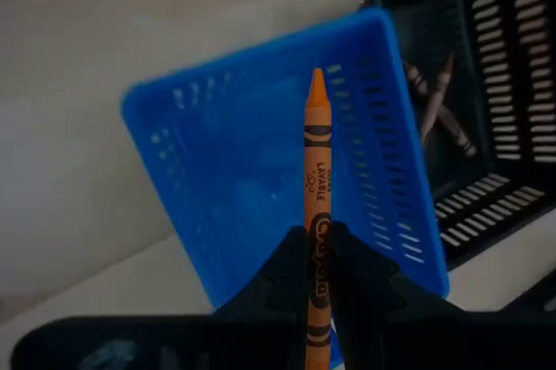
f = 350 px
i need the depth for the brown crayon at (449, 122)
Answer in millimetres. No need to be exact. 229 millimeters
